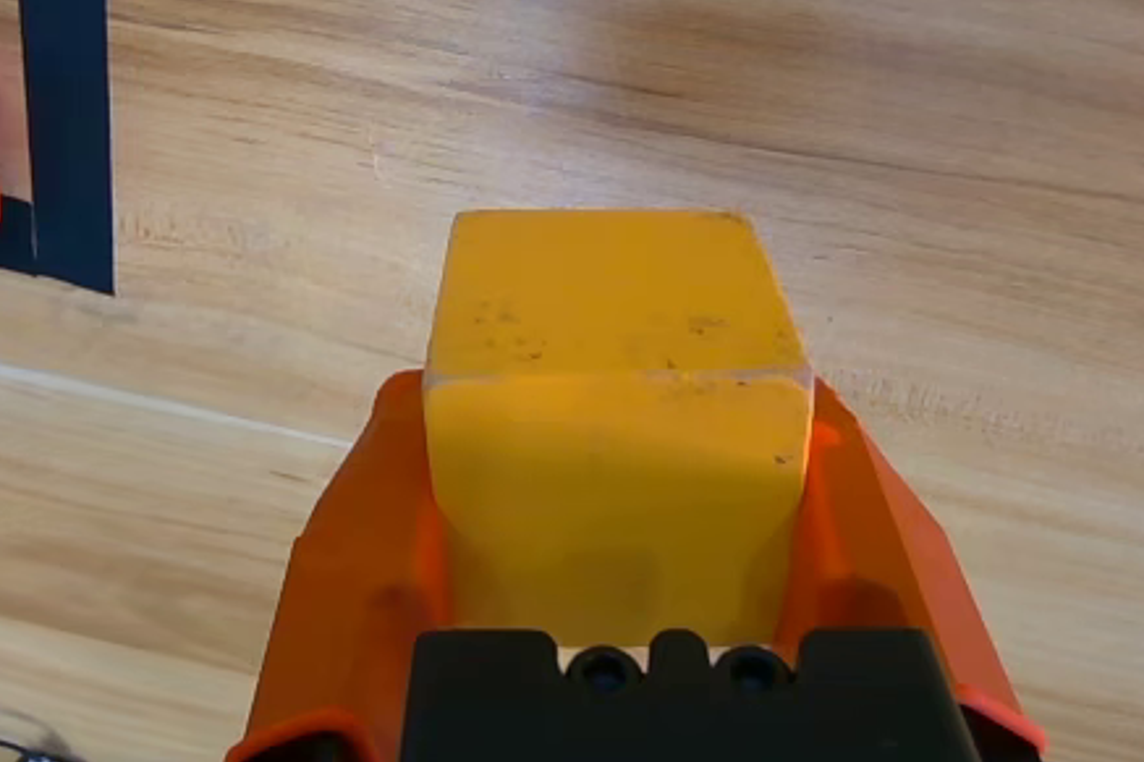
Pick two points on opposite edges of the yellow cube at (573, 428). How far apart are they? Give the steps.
Physical size ≈ 4.1 cm
Edge pixels: (428, 428), (807, 428)
Apparent size = 807 − 428 = 379 px
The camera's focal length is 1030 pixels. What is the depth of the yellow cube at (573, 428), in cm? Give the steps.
Distance = focal length × physical size ÷ apparent size = 1030 × 4.1 ÷ 379 = 11.1 cm
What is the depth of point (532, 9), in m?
0.207
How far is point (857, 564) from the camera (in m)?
0.104
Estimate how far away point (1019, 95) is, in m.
0.202
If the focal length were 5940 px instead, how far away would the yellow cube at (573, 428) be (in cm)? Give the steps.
Distance = focal length × physical size ÷ apparent size = 5940 × 4.1 ÷ 379 = 64.3 cm
